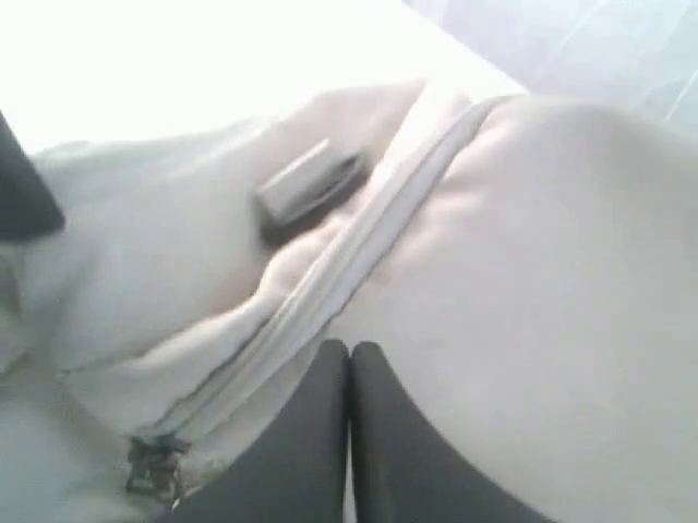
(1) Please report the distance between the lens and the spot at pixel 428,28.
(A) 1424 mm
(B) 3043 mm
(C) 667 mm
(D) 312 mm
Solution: C
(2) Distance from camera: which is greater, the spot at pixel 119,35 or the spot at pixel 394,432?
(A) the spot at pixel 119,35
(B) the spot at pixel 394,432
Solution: A
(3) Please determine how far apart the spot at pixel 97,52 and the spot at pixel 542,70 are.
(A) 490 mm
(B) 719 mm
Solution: A
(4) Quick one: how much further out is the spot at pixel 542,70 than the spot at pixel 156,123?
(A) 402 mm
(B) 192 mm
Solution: B
